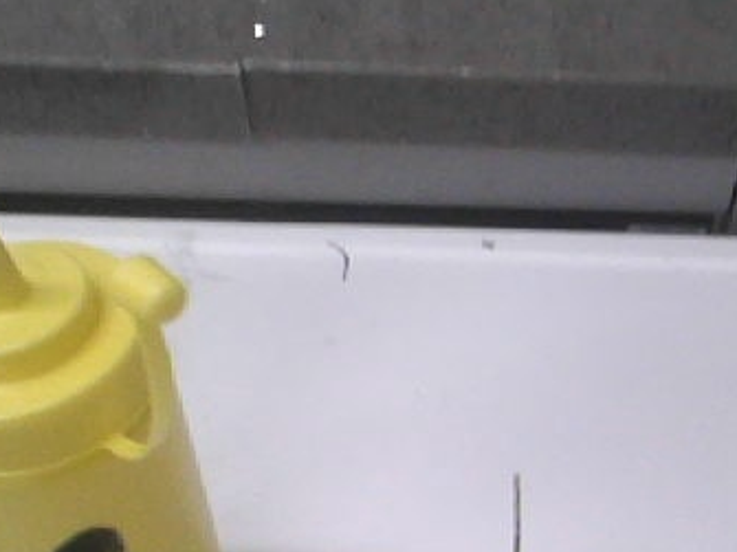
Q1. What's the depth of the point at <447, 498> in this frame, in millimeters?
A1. 410 millimeters from the camera.

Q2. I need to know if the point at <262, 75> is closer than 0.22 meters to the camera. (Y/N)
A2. N.

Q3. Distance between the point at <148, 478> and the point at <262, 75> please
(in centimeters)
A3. It's about 23 centimeters.

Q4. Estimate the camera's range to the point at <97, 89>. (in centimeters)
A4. About 48 centimeters.

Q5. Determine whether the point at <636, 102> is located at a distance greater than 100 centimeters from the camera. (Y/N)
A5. N.

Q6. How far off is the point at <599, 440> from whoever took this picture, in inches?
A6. I'd say 17 inches.

